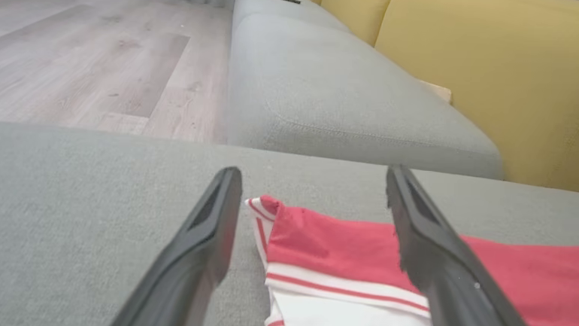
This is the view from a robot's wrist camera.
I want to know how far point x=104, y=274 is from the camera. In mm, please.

Close to 248 mm.

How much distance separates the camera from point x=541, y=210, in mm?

The camera is 463 mm from point x=541, y=210.

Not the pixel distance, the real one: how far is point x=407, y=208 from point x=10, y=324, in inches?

The distance is about 9.1 in.

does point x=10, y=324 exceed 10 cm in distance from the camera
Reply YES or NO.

YES

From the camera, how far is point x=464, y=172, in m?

It's 0.740 m away.

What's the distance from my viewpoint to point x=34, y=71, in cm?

Estimated at 136.7 cm.

